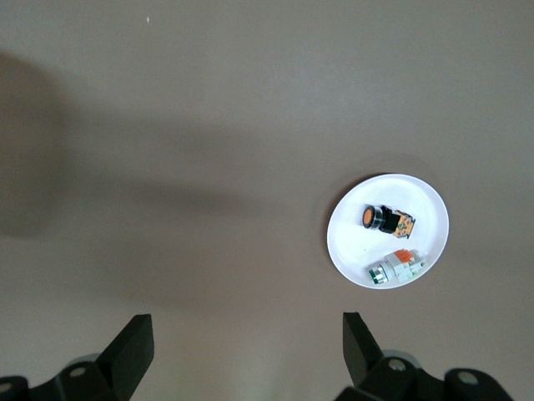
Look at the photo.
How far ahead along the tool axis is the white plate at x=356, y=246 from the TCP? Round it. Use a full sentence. Along the gripper's pointing direction, the white plate at x=356, y=246 lies ahead of the fingertips by 34 cm.
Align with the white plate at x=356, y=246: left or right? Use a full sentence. With respect to the fingers, the white plate at x=356, y=246 is located on the right.
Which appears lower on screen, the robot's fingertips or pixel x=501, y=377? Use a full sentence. In the picture, pixel x=501, y=377 appears lower than the robot's fingertips.
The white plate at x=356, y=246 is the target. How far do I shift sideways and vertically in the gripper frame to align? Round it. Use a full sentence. The sideways and vertical offset from the gripper's axis to the white plate at x=356, y=246 is 15 cm to the right and 5 cm down.
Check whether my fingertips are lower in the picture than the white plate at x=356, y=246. Yes.
